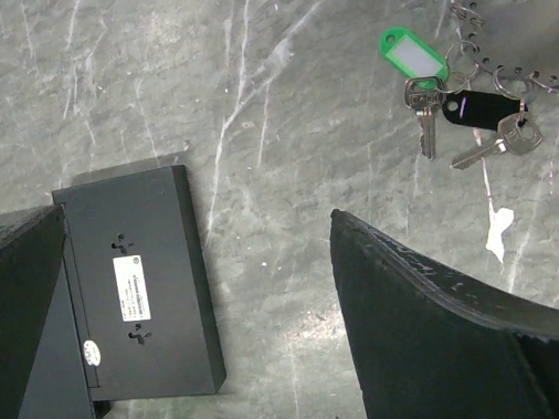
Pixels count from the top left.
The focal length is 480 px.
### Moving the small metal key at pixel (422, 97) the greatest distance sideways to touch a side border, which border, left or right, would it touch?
left

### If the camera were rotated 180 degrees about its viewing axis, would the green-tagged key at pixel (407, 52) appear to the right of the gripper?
no

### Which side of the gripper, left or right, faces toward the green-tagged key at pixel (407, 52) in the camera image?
right

